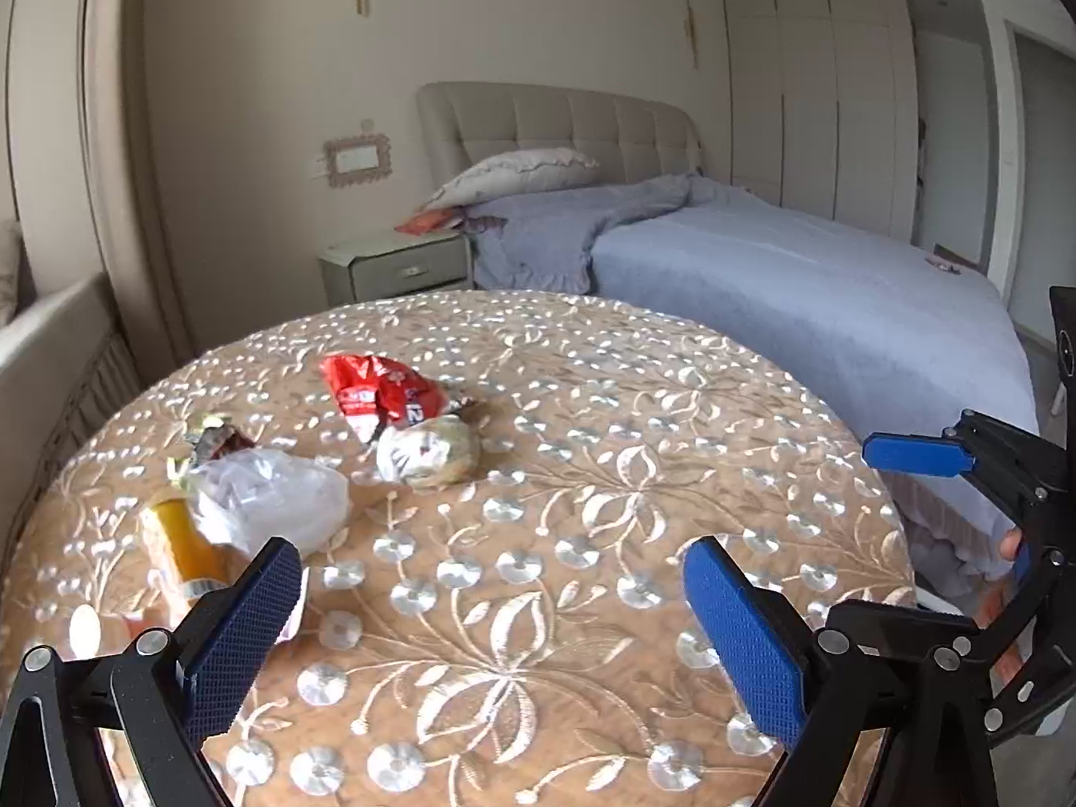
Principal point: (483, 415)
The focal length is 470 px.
Roughly where is the red snack wrapper relative to the camera, in inches? Use x right, y down, z forward for the axes and give x, y, z. Answer: (-2.8, -0.7, 12.2)
so where's the crumpled wrapper ball relative to the camera? x, y, z please, in inches, axes x right, y down, z forward. Answer: (-1.4, 0.8, 10.8)
How many inches is the orange bottle from the camera along each axis? The axes are x right, y down, z forward; give signed x, y, z. Answer: (-6.1, 2.7, 7.8)
